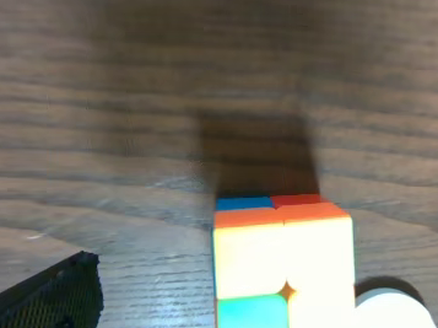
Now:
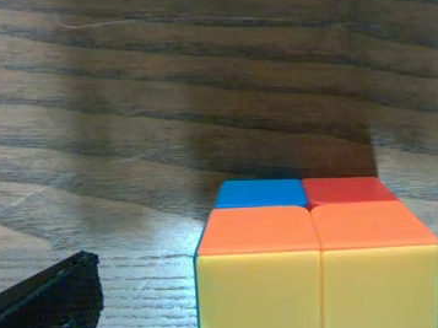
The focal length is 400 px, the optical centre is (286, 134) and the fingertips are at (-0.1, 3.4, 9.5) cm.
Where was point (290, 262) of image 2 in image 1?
[267, 230]
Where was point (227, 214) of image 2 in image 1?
[225, 213]
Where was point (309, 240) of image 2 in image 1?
[277, 219]
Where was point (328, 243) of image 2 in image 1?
[288, 220]
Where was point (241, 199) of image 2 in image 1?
[232, 207]
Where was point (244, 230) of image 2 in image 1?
[238, 218]
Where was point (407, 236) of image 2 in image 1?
[333, 214]
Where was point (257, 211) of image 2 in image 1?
[243, 211]
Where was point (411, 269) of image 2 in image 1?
[334, 233]
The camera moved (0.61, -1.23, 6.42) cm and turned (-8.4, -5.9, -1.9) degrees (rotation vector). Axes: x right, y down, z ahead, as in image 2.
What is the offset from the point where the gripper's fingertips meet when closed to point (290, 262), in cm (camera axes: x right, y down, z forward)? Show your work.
In image 1: (267, 230)
Lens distortion: small
Without the rotation = (267, 230) rotated by (8.4, 5.9, 1.9) degrees = (306, 170)
Parallax in y = 170 - 262 = -92 px
Pixels from centre = 170 - 134 = 36 px
Depth = (focal length × move down - pixels from centre × move ahead) / parallax = (400 × (-1.23) - 36 × 6.42) / (-92) = (-492 - 231.12) / (-92) = -723.12 / (-92) = 7.9 cm
Right of the camera = (x - centre x) × depth / focal length = (290 - 286) × 7.9 / 400 = 0.1 cm
Down from the camera = (y - centre y) × depth / focal length = (262 - 134) × 7.9 / 400 = 2.5 cm
Offset = (right, down, depth) - fingertips = (0.1, 2.5, 7.9) - (-0.1, 3.4, 9.5) = (0.2, -0.9, -1.6) cm
Between the fingers? maybe
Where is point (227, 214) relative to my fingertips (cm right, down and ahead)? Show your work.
In image 1: (225, 213)
Lens distortion: small
Without the rotation = (225, 213) rotated by (8.4, 5.9, 1.9) degrees = (266, 152)
Parallax in y = 152 - 214 = -62 px
Pixels from centre = 152 - 134 = 18 px
Depth = (focal length × move down - pixels from centre × move ahead) / parallax = (400 × (-1.23) - 18 × 6.42) / (-62) = (-492 - 115.56) / (-62) = -607.56 / (-62) = 9.8 cm
Right of the camera = (x - centre x) × depth / focal length = (227 - 286) × 9.8 / 400 = -1.4 cm
Down from the camera = (y - centre y) × depth / focal length = (214 - 134) × 9.8 / 400 = 2.0 cm
Offset = (right, down, depth) - fingertips = (-1.4, 2.0, 9.8) - (-0.1, 3.4, 9.5) = (-1.3, -1.4, 0.3) cm
Between the fingers? maybe
